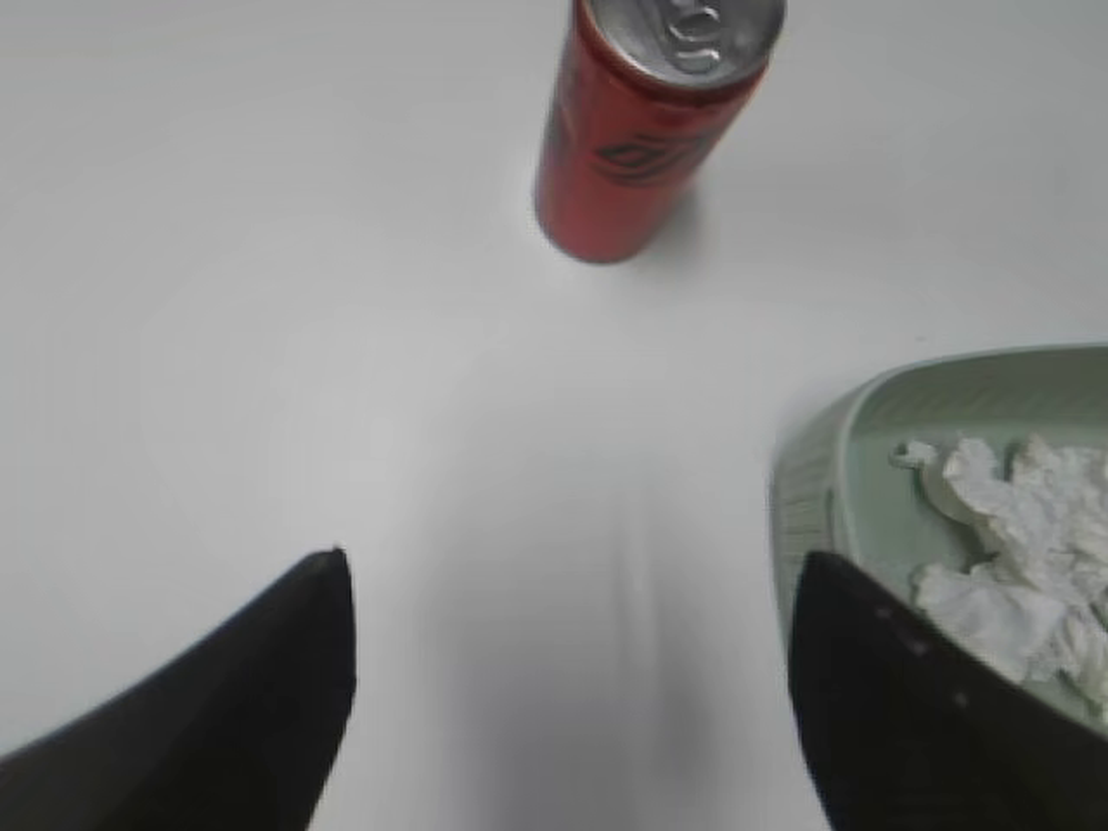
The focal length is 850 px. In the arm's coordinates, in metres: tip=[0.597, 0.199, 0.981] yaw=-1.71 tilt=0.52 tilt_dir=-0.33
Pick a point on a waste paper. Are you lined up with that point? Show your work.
Waste paper: at (1022, 553)
Spot straight below the gripper: (501, 556)
Gap right in the picture ≈ 0.218 m
Gap up in the picture ≈ 0.003 m
Picture right, in the arm's axes = (cos(yaw), sin(yaw)) = (cos(-1.71), sin(-1.71)) = (-0.139, -0.990)
Picture up, in the arm's axes = (-sin(yaw), cos(yaw)) = (0.990, -0.139)
Move = gap right × picture right + gap up × picture up = 0.218 × (-0.139, -0.990) + 0.003 × (0.990, -0.139) = (-0.027, -0.216) m
Target = tip + move = (0.597, 0.199) + (-0.027, -0.216) = (0.570, -0.017) m
Length of the move = √((-0.027)² + (-0.216)²) = 0.218 m
Lined up (within 0.02 m)? 0.218 ≥ 0.02, so no
